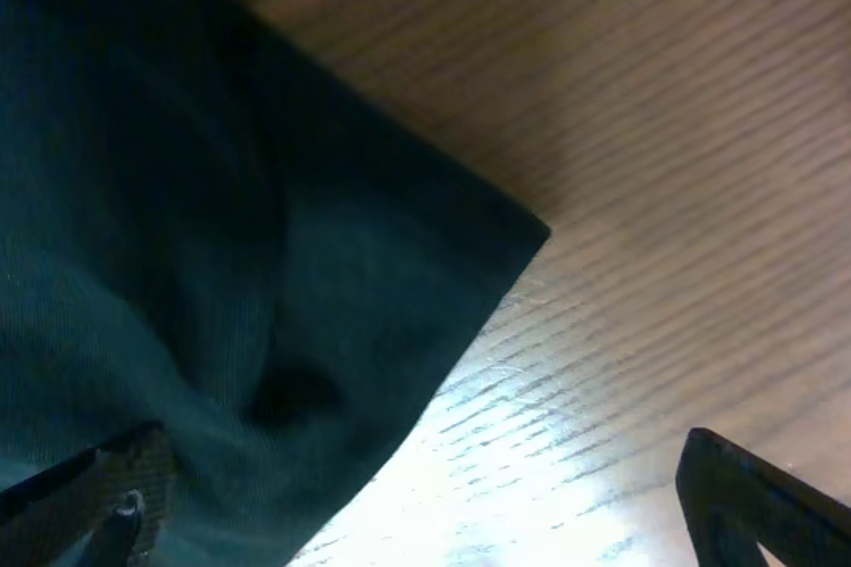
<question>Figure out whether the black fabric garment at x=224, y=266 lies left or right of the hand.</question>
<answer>Pretty sure it's left.</answer>
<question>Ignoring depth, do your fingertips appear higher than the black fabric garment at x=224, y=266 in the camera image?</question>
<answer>No.</answer>
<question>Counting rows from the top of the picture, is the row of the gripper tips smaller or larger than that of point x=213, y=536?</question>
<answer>The row number is smaller for the gripper tips.</answer>
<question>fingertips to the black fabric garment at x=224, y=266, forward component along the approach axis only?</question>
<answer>4.2 centimetres from the fingertips.</answer>
